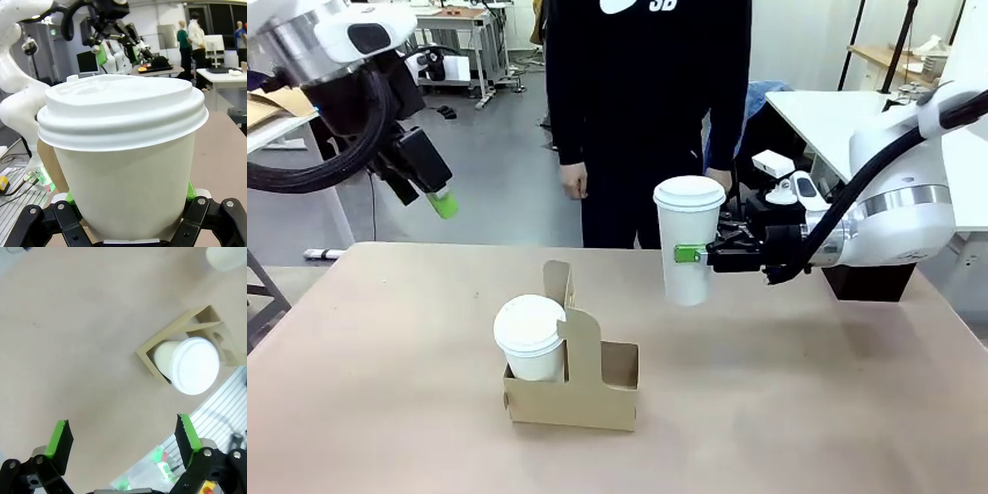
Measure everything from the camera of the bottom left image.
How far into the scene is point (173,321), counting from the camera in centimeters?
Approximately 43 centimeters.

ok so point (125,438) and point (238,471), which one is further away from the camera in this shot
Probably point (125,438).

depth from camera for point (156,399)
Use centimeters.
About 45 centimeters from the camera.

